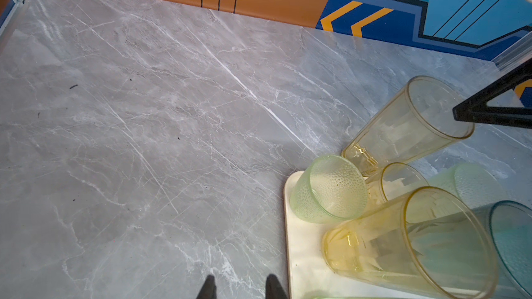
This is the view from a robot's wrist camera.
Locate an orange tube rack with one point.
Not in the image.
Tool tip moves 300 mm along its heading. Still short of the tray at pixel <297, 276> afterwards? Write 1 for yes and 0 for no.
0
